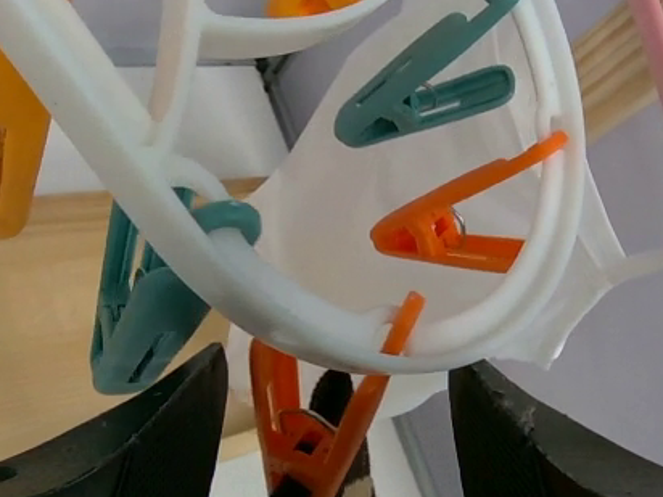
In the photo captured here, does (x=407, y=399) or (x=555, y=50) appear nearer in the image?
(x=555, y=50)

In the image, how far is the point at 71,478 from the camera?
73 mm

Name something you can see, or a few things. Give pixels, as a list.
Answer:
- white cloth [367, 221]
- orange clothespin [311, 430]
- white oval hanger [238, 285]

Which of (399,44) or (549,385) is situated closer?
(399,44)

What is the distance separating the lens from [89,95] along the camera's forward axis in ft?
0.273

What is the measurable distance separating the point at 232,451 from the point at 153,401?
40.5cm

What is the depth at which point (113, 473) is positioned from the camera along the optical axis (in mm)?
78

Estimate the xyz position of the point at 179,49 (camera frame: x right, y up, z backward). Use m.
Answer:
(-0.022, 0.029, -0.093)

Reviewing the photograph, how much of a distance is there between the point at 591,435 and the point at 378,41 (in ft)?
1.203

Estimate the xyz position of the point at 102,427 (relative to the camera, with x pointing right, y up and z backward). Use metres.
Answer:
(-0.035, -0.027, -0.095)

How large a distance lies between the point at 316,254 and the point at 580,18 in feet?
0.857

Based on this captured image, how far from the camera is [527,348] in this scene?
0.323 meters

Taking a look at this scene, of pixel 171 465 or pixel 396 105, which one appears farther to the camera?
pixel 396 105

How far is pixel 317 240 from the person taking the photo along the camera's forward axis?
0.503m

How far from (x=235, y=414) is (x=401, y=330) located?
1.513 feet

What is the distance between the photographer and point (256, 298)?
0.319 feet

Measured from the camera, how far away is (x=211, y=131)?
0.662m

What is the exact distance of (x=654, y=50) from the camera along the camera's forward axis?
261mm
